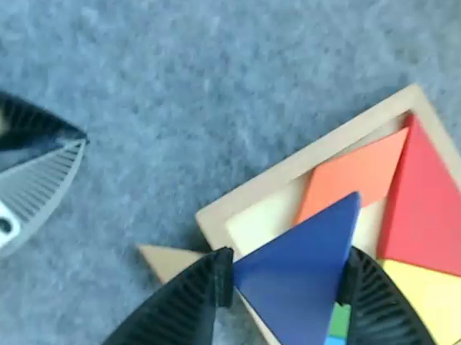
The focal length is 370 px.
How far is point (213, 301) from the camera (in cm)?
10.4
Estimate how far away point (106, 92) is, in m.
0.177
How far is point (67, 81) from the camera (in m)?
0.176
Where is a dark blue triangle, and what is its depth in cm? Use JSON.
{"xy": [300, 280], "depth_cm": 11.3}
